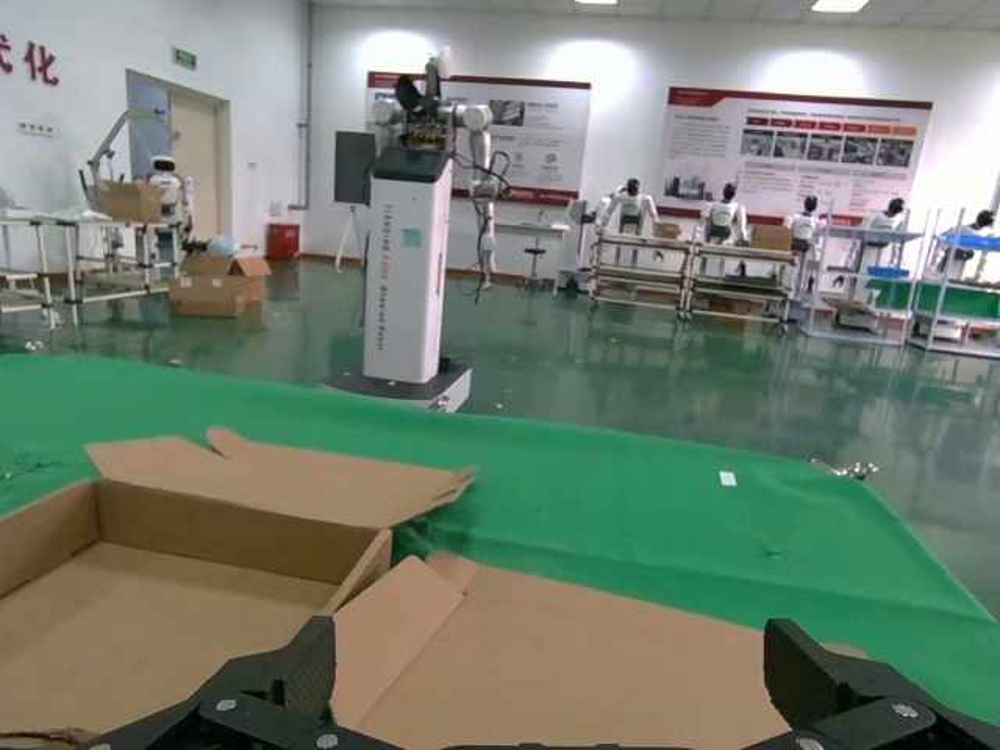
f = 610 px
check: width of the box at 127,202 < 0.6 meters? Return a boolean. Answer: true
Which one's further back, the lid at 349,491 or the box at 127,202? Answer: the box
